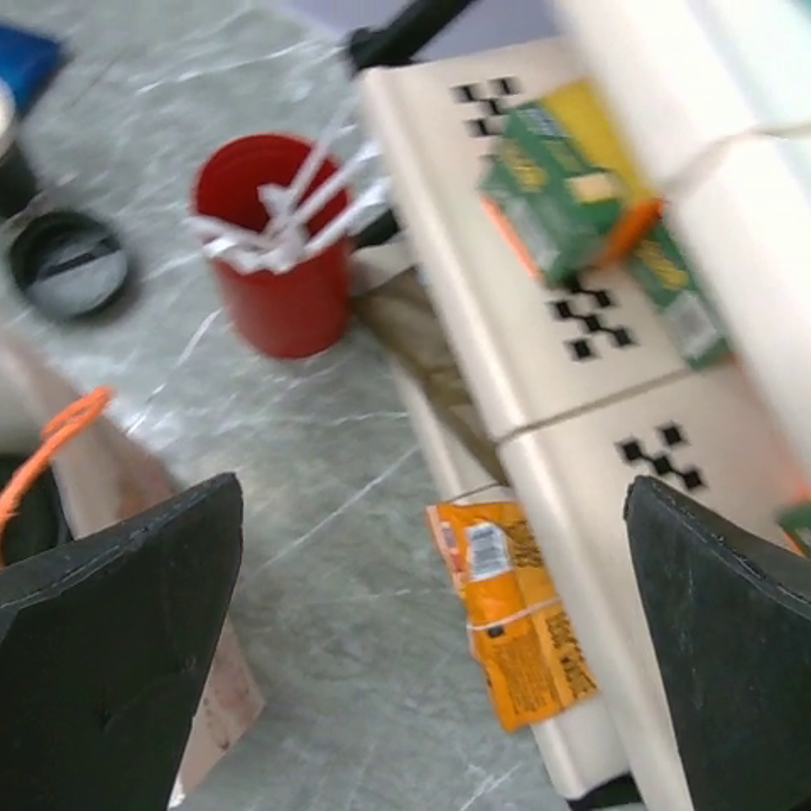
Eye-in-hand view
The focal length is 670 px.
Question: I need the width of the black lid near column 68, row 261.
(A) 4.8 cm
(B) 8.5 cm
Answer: (B) 8.5 cm

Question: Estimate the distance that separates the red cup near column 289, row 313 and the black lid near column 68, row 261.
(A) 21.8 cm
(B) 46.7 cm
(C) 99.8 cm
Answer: (A) 21.8 cm

